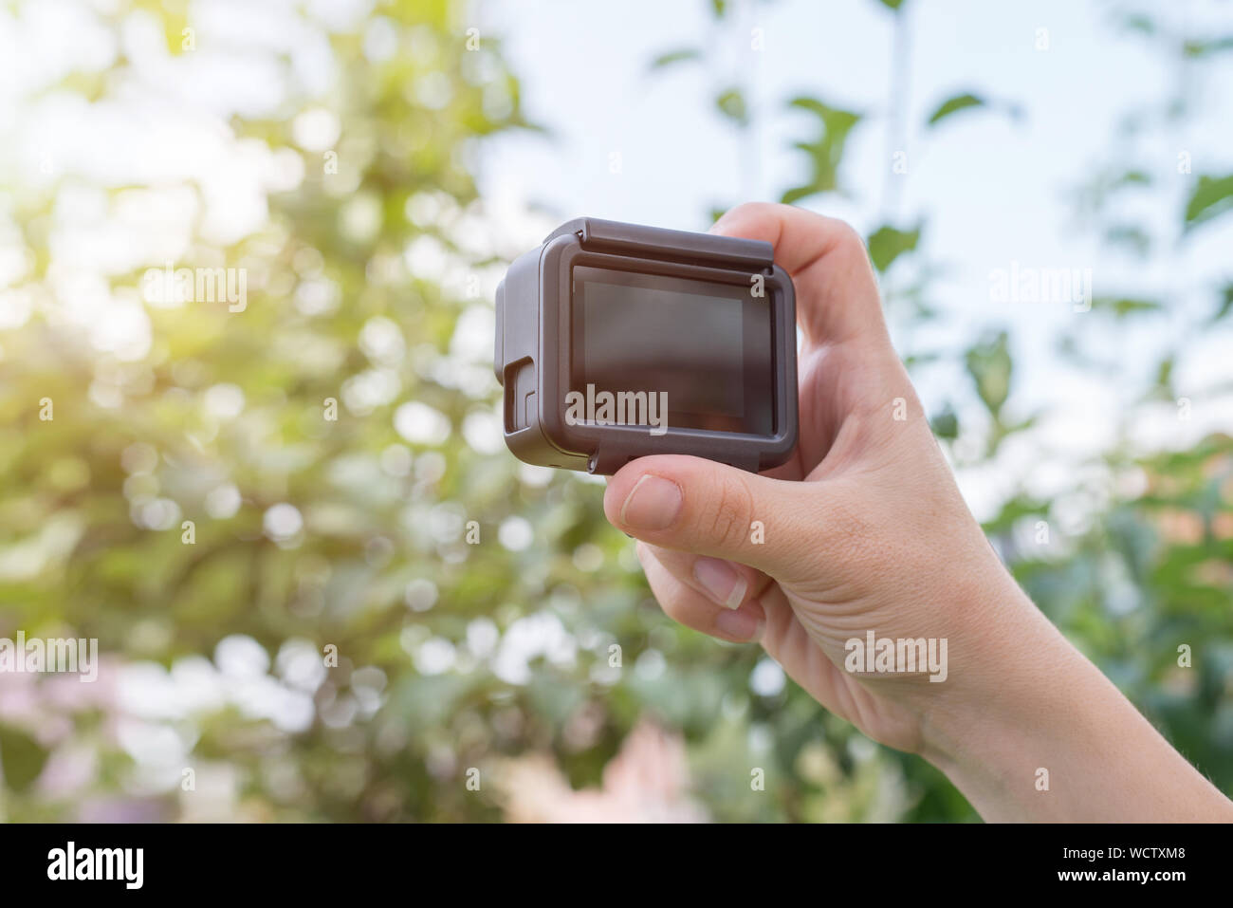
Find the distance between the action camera at pixel 646,348 and the camera.
A. 16.1 centimetres
B. 29.7 centimetres
Answer:
B.
closer one? the camera screen at pixel 671,352 / the spot at 78,593
A. the camera screen at pixel 671,352
B. the spot at 78,593
Answer:
A.
Using depth, how far is the camera screen at pixel 671,352 from the action camera at pixel 646,348?
Answer:
0.7 centimetres
Say the depth of the spot at 754,263.
A. 18.2 centimetres
B. 6.2 centimetres
C. 10.6 centimetres
D. 31.0 centimetres
Answer:
D.
